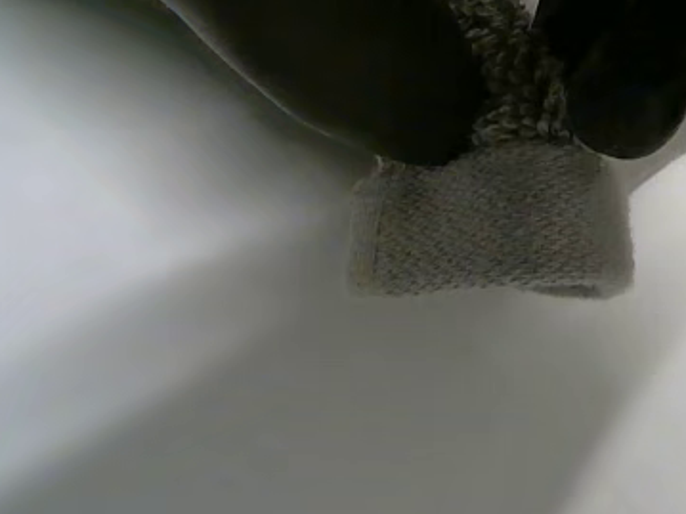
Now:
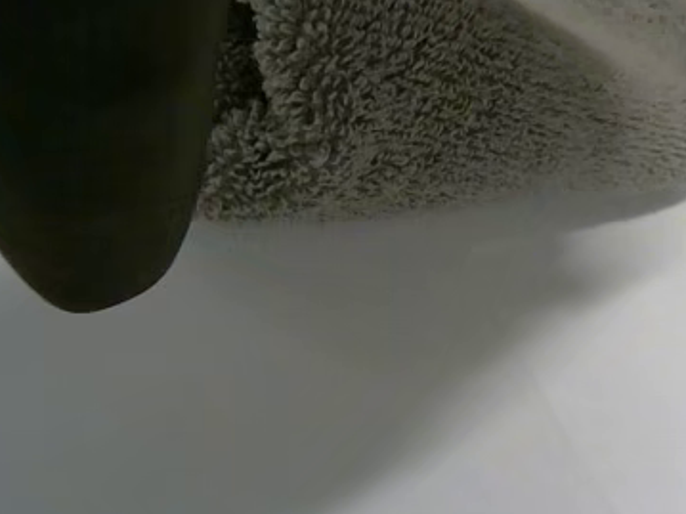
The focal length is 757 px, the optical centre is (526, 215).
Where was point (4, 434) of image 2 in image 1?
out of view
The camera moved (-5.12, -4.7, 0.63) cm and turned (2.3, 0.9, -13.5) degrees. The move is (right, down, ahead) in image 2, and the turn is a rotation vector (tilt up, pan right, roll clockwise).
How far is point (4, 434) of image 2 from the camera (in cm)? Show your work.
In image 1: out of view, so can't triangulate
Depth by eye ≈ 11.0 cm
